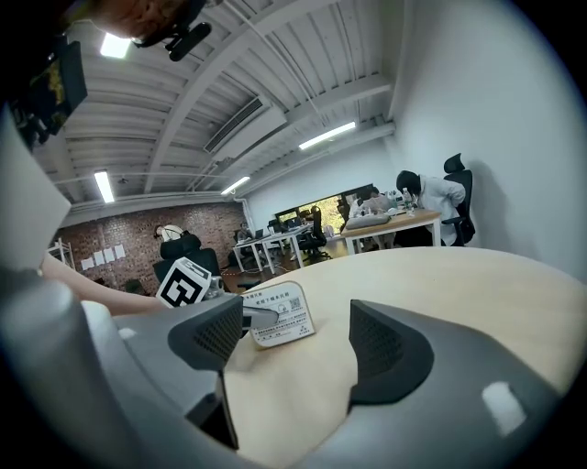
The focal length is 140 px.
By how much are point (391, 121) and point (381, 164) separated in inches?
43.87

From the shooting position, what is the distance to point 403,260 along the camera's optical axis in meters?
0.370

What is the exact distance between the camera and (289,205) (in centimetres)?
452.5

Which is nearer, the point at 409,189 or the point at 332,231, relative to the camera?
the point at 409,189

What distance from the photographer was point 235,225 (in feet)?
15.698

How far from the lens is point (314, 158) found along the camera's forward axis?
324.0cm

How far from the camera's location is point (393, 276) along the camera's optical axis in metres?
0.318

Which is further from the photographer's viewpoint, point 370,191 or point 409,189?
point 370,191

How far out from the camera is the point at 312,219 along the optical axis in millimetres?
3646

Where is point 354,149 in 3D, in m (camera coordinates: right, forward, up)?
(1.549, 3.209, 2.235)

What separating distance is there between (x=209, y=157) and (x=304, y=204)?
2904 mm

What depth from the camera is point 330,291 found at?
358 millimetres

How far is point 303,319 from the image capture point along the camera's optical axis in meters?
0.228

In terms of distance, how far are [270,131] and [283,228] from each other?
180.3 cm

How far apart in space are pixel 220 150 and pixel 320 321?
2846 millimetres

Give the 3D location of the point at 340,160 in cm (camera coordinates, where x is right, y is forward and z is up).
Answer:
(122.1, 345.9, 200.2)

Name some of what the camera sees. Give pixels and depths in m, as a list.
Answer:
- card stand (282, 315): 0.224 m

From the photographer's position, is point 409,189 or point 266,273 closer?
point 409,189
